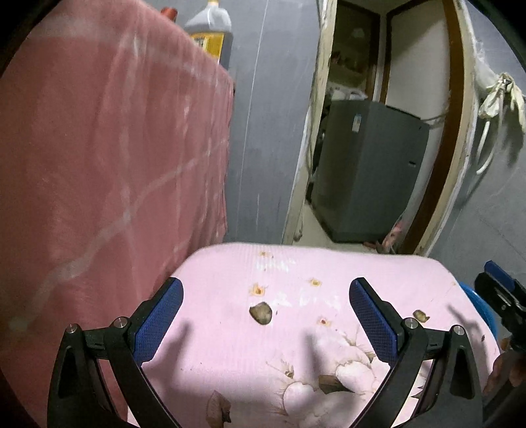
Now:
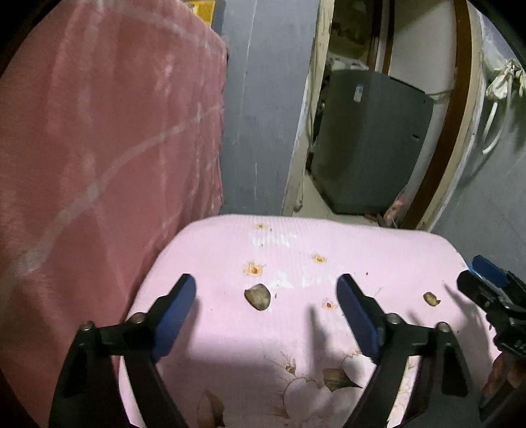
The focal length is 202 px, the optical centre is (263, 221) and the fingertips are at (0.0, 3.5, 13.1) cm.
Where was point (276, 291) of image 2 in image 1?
[276, 308]
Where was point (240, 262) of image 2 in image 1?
[245, 284]
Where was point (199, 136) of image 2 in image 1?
[208, 169]
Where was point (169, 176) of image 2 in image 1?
[183, 205]
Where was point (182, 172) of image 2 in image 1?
[194, 202]
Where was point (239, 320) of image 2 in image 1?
[244, 332]
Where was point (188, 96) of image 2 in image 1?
[201, 133]
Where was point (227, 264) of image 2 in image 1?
[233, 285]
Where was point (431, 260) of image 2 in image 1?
[422, 280]
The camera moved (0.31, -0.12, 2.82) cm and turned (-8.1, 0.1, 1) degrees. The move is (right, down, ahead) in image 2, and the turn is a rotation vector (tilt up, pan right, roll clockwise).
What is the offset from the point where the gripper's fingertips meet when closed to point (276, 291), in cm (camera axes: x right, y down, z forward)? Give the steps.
Same point in image 1: (276, 308)
Lens distortion: too large to triangulate
Depth ≈ 15.9 cm
Right of the camera ≈ 1.0 cm
Down from the camera ≈ 5.7 cm
Offset = (right, down, depth) - fingertips = (1.0, 5.7, 15.9) - (0.0, 3.5, 13.1) = (1.0, 2.2, 2.8) cm
Would the fingertips close on that exact spot? no
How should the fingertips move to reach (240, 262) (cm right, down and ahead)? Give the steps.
Same point in image 1: (245, 284)
Lens distortion: small
Corrected for the turn = (245, 284) rotated by (8.1, -0.1, -1) degrees = (246, 254)
Shift in y = 254 - 262 = -8 px, too small to triangulate
Depth ≈ 17.3 cm
Right of the camera ≈ -2.1 cm
Down from the camera ≈ 3.6 cm
Offset = (right, down, depth) - fingertips = (-2.1, 3.6, 17.3) - (0.0, 3.5, 13.1) = (-2.1, 0.1, 4.2) cm
Would the fingertips close on that exact spot? no
